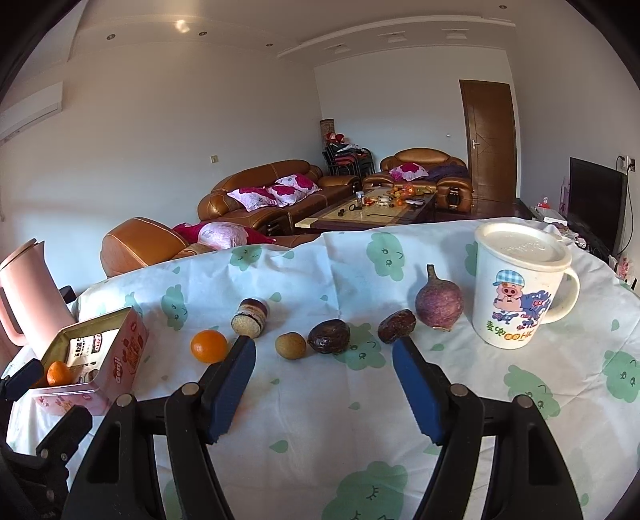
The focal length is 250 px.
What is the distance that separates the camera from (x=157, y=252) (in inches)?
39.79

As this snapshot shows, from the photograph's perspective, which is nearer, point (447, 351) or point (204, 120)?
point (447, 351)

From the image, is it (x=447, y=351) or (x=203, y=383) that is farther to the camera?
(x=447, y=351)

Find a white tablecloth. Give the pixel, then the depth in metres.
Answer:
[320, 400], 0.175 metres

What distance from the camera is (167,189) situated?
2.05 m

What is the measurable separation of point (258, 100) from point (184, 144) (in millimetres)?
1374

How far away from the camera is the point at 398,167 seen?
317.2 cm

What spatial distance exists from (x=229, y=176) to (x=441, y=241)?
114.67 inches

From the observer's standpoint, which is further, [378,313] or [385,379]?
[378,313]

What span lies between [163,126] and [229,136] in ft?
2.98

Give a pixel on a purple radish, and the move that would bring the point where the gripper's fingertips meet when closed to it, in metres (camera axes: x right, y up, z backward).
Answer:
(439, 301), offset (0.104, 0.013, -0.074)

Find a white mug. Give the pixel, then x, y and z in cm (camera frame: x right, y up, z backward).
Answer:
(516, 296), at (15.2, -1.6, -14.8)

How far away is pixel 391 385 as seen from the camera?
177 millimetres

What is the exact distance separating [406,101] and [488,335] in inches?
170.91

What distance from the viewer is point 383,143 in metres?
3.69

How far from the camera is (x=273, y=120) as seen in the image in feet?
10.02

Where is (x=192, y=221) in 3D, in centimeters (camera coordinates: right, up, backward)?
(-143.3, 59.7, -238.8)

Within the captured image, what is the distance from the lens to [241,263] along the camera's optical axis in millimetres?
291

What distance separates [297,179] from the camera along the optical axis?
291.6 centimetres

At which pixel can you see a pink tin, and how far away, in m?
(128, 356), 0.211 m

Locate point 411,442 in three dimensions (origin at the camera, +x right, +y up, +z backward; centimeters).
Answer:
(5.9, -11.1, -12.9)
